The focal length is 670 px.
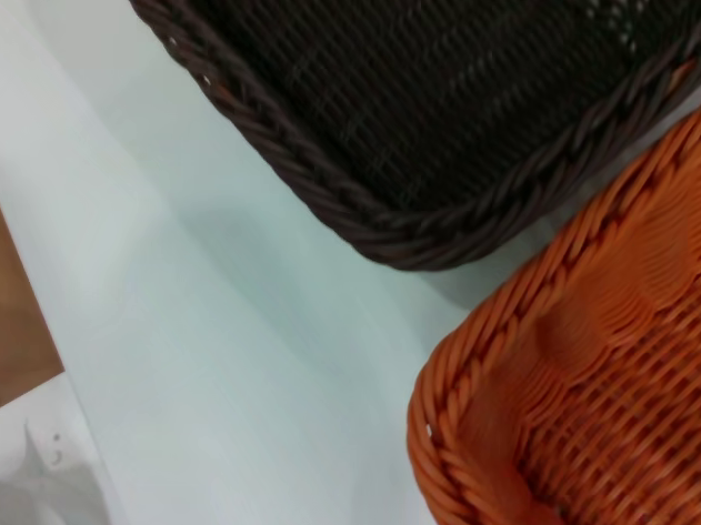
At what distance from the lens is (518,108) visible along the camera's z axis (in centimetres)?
30.1

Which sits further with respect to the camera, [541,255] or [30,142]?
[30,142]

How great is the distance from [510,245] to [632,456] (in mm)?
97

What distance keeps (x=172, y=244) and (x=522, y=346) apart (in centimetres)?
17.3

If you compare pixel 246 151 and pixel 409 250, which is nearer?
pixel 409 250

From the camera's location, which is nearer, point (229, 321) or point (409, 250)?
point (409, 250)

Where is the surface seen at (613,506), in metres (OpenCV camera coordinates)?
(0.094, 0.087, 0.241)

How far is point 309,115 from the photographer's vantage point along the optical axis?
0.311 meters

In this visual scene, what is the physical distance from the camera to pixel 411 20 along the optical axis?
0.322m

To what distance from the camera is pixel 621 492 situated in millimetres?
242

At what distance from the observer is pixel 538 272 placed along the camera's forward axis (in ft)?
0.646

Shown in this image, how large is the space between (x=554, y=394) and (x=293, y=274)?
0.121 m

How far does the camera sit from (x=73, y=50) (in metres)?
0.348

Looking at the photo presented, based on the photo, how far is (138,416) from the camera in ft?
0.946

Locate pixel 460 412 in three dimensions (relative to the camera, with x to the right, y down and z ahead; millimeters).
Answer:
(29, 40, 180)

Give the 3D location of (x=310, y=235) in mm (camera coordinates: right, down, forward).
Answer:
(-18, -12, 305)

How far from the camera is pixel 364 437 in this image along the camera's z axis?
0.276 metres

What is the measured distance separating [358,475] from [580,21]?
0.225 metres

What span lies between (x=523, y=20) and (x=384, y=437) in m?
0.200

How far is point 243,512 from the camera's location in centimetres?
27.2

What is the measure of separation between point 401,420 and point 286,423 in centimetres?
4.8
